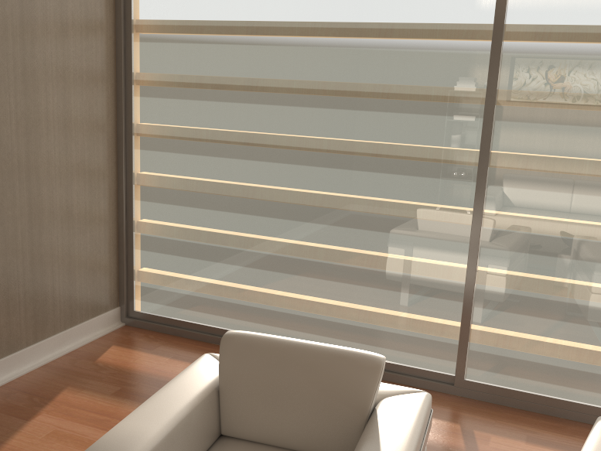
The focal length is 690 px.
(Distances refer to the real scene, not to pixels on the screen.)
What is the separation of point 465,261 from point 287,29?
5.13ft

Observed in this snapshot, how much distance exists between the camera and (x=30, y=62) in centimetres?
353

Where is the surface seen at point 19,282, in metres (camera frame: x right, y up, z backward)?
(-1.50, -0.31, -3.64)

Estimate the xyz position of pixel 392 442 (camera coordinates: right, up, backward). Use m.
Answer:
(0.27, -0.65, -2.03)

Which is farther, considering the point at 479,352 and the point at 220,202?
the point at 220,202

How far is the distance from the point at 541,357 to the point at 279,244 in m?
1.54

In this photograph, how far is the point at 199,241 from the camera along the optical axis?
4187mm

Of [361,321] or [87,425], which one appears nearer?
[87,425]

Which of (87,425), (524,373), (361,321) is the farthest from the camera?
(361,321)

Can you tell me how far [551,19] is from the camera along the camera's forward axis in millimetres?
3215

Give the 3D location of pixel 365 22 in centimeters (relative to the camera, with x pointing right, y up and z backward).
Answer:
(33, 105, -357)

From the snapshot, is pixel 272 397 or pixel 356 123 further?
pixel 356 123

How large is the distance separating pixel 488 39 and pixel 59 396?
277 cm

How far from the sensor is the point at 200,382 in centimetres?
236

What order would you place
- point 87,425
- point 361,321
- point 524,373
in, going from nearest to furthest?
1. point 87,425
2. point 524,373
3. point 361,321

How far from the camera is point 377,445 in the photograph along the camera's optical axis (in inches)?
78.8

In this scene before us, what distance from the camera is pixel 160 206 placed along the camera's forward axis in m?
4.25

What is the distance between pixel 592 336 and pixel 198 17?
2.72m

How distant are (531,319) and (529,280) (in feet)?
0.66

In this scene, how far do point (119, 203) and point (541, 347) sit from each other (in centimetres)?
263

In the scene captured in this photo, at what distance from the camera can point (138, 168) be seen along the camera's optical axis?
4.27m

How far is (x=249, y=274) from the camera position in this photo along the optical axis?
13.4ft

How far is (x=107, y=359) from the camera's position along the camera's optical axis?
3.93m
